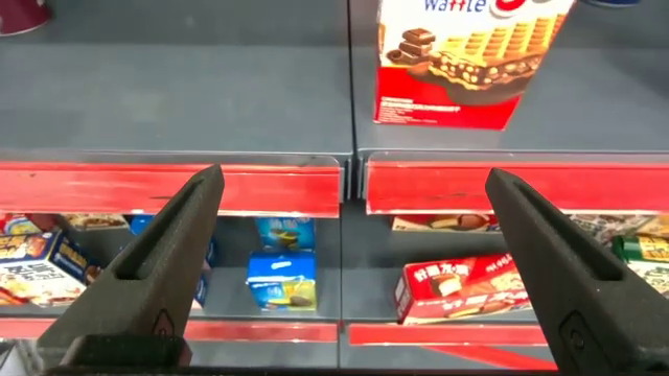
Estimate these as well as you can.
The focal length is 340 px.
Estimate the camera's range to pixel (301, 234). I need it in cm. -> 59.0cm
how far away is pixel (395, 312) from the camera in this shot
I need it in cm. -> 57.5cm
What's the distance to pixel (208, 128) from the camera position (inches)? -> 10.0in
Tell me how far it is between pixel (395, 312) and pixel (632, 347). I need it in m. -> 0.548m
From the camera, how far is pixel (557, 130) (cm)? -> 24.9cm
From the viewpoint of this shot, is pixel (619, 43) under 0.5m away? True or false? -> true
